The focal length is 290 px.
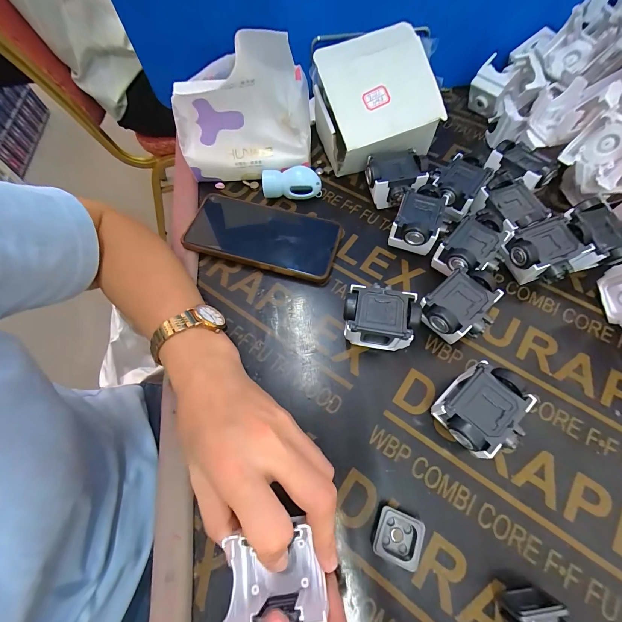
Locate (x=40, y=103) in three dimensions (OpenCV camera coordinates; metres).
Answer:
(-1.457, -1.116, 1.571)

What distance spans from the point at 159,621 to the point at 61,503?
4.42 inches

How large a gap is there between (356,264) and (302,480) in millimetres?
212

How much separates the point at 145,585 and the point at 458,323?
1.420ft

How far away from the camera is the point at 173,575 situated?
20.2 centimetres

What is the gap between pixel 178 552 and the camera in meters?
0.208

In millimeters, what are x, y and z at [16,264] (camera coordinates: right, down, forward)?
(-205, -32, 203)

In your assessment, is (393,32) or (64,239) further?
(393,32)

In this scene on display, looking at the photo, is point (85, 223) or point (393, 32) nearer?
point (85, 223)

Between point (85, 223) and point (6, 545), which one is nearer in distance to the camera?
point (6, 545)

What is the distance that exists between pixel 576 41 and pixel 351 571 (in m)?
0.586

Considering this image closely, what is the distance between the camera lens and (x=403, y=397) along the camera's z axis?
0.251m

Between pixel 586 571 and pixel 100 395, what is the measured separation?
544mm

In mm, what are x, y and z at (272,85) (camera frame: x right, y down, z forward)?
(-41, -238, 309)

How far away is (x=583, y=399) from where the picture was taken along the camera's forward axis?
245 mm

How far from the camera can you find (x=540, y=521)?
0.696 ft

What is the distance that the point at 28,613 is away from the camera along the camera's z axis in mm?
196

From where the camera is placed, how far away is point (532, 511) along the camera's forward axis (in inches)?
8.47

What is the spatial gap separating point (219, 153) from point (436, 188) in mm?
244

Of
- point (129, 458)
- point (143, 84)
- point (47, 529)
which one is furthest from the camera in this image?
point (143, 84)

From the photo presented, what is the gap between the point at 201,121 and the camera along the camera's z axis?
33.1 centimetres

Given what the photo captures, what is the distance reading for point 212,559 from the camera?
21.2cm

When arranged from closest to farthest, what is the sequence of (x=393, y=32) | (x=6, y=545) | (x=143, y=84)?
(x=6, y=545)
(x=393, y=32)
(x=143, y=84)
